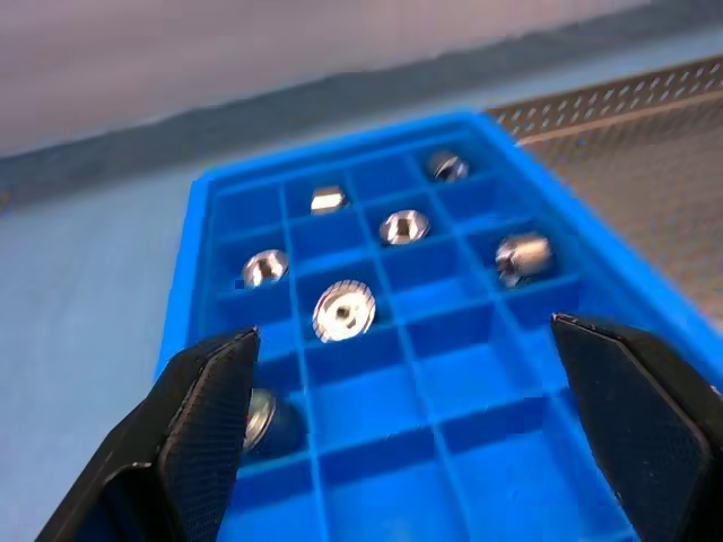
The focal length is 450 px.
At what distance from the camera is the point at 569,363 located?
0.095 meters

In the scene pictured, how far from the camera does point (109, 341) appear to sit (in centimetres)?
31.0

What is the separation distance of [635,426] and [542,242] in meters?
0.186

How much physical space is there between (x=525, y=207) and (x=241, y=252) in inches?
7.03

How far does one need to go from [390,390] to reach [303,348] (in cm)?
5.1

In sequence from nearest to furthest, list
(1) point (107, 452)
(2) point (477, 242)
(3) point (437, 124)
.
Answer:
1. (1) point (107, 452)
2. (2) point (477, 242)
3. (3) point (437, 124)

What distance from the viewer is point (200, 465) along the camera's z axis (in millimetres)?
68

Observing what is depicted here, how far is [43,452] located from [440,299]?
0.247 metres

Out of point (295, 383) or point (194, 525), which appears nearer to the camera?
point (194, 525)

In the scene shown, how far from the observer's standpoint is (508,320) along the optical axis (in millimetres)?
216

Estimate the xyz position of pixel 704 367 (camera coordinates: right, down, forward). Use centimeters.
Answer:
(12.1, 3.3, 15.6)

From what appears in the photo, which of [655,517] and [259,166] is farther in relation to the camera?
[259,166]

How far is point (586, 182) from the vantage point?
0.346 meters

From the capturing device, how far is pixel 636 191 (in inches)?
13.14

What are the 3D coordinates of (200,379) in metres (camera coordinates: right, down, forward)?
(-0.026, 0.017, 0.071)

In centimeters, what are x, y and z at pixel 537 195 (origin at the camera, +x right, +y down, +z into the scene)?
(10.0, -4.5, 25.6)

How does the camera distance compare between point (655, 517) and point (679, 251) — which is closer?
point (655, 517)

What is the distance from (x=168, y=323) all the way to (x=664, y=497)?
194mm

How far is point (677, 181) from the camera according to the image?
0.339m

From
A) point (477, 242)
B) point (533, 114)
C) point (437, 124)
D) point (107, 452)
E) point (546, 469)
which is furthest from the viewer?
point (533, 114)

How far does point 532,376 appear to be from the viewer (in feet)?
0.660

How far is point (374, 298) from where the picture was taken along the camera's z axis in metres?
0.251

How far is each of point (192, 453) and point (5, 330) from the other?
36.5 centimetres
